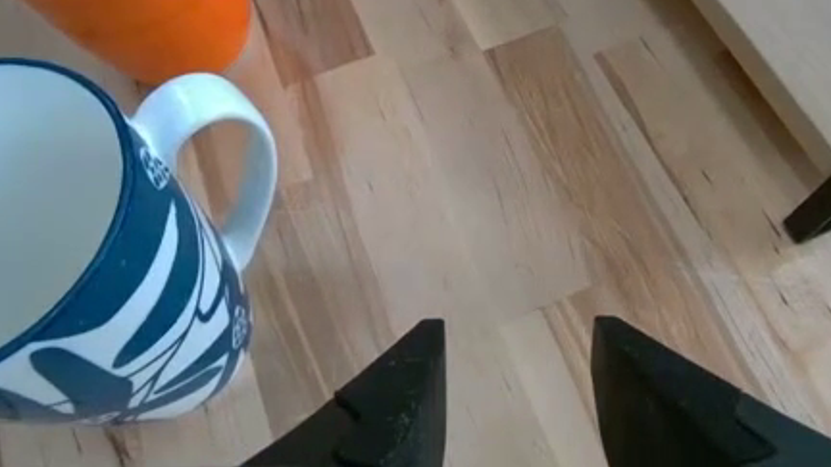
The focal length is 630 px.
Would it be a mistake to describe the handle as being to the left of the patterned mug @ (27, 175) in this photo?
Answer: Yes
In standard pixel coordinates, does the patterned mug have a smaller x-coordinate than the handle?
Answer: Yes
